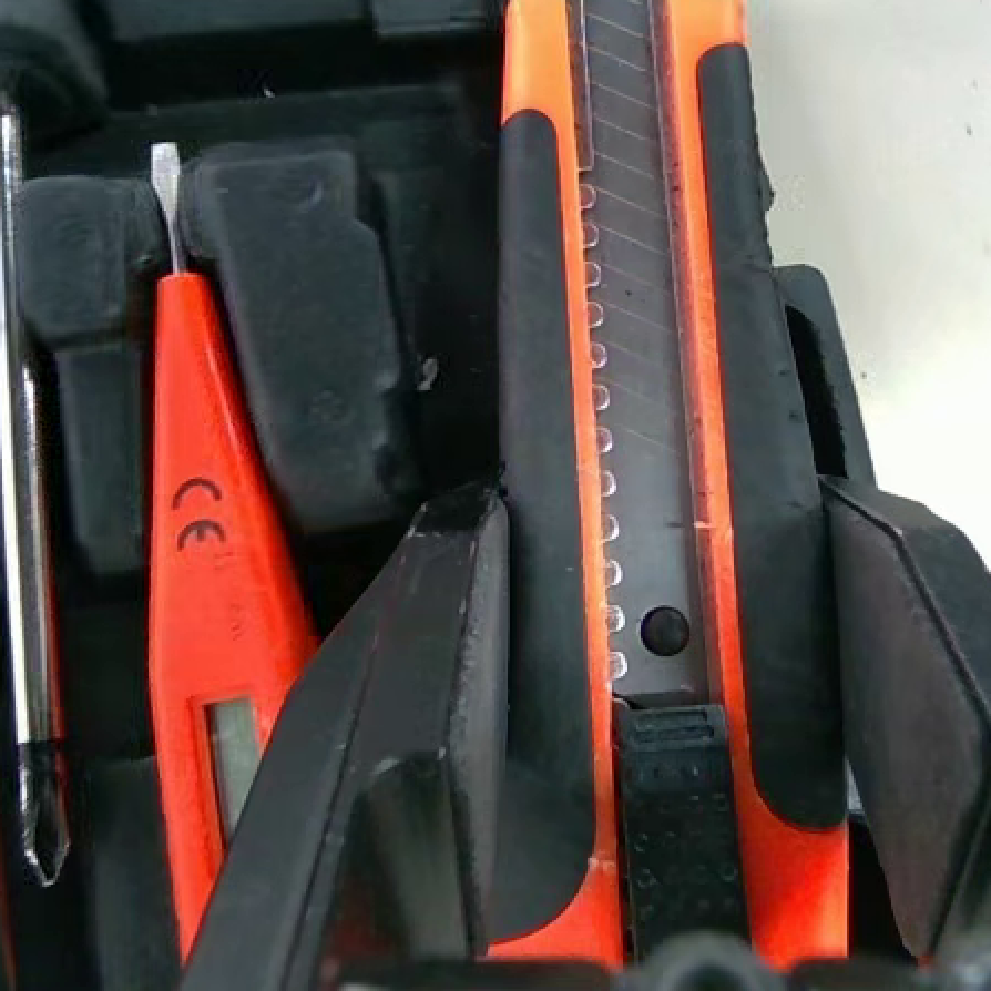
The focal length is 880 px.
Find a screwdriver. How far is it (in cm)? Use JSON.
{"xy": [229, 626], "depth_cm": 9.6}
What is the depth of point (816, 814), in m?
0.08
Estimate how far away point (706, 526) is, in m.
0.09
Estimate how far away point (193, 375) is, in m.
0.10
